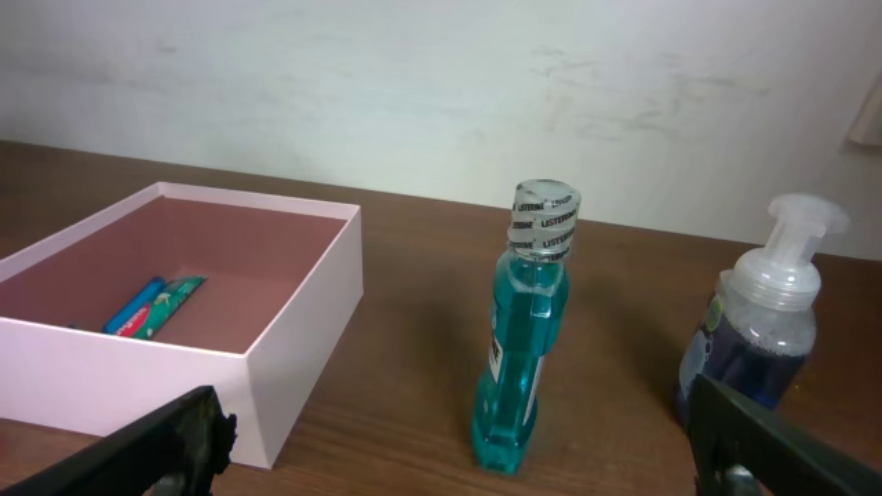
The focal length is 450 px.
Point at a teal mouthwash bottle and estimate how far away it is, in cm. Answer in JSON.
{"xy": [525, 331], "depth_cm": 21.6}
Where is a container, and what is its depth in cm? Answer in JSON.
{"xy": [296, 343], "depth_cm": 27.6}
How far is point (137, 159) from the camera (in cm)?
72.0
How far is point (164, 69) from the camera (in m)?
0.638
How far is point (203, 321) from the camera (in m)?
0.379
